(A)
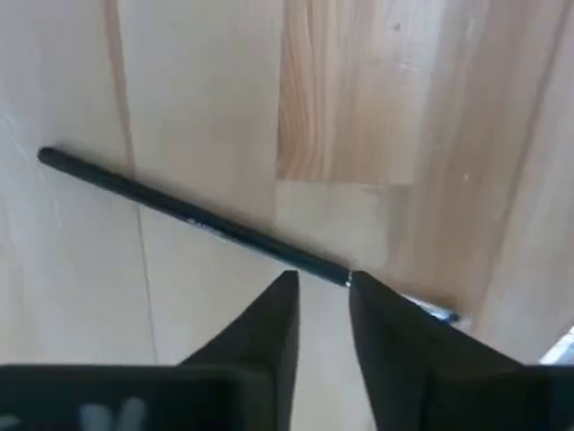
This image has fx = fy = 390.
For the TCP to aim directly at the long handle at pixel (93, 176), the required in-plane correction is 7.0 cm left and 2.5 cm up.
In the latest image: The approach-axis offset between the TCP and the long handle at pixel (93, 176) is 2.1 cm.
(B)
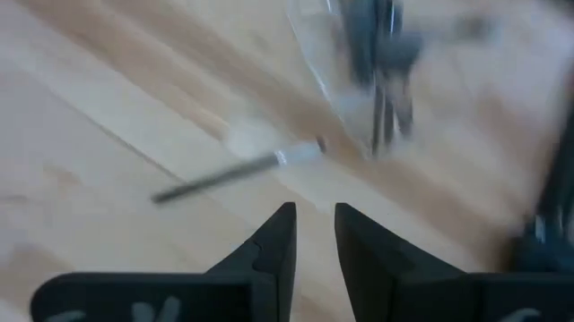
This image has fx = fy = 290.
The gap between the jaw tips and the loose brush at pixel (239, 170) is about 14.1 cm.
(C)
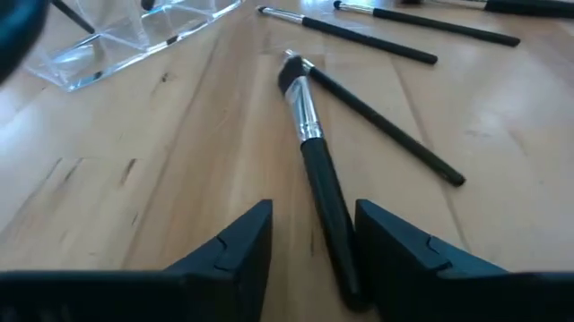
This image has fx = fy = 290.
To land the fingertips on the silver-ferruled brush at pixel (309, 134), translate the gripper 0.1 cm left, 2.4 cm up and 2.9 cm forward.
